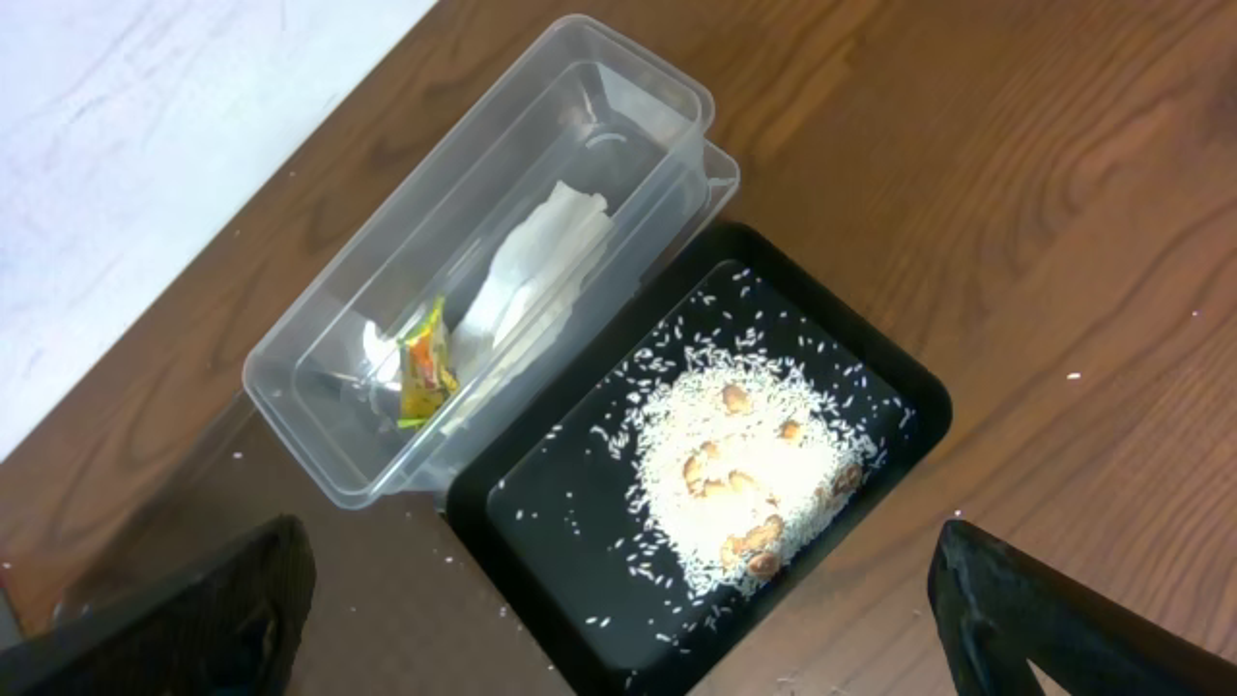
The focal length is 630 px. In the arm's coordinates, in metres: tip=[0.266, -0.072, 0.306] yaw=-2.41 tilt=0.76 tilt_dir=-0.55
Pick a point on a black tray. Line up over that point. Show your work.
Black tray: pixel (542, 522)
Going straight down, the gripper lands at: (750, 546)
Error right in the image: about -0.135 m
Error up in the image: about 0.014 m
Image right, in the arm's axes = (cos(yaw), sin(yaw)) = (cos(-2.41), sin(-2.41)) = (-0.744, -0.668)
Image up, in the arm's axes = (-sin(yaw), cos(yaw)) = (0.668, -0.744)
Move = error right * image right + error up * image up = -0.135 * (-0.744, -0.668) + 0.014 * (0.668, -0.744) = (0.110, 0.080) m
New position = tip + move = (0.266, -0.072) + (0.110, 0.080) = (0.376, 0.008) m
Distance to move = sqrt(0.110^2 + 0.080^2) = 0.136 m
Lined up before the move (within 0.02 m)? 0.136 >= 0.02, so no
